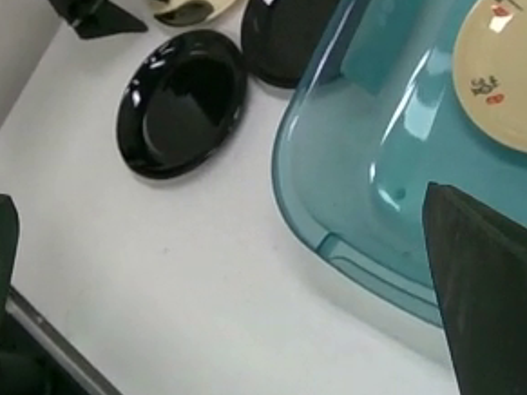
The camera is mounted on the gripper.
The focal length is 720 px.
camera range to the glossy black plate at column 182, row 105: 26 in
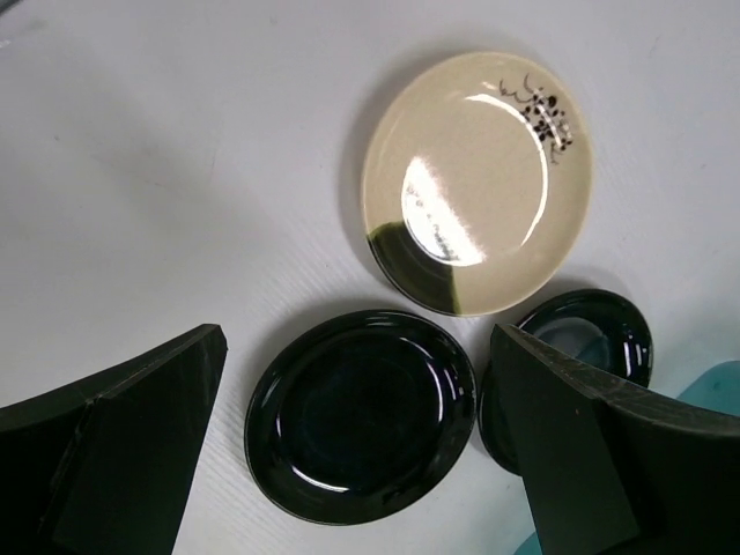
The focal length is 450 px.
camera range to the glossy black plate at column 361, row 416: 11 in
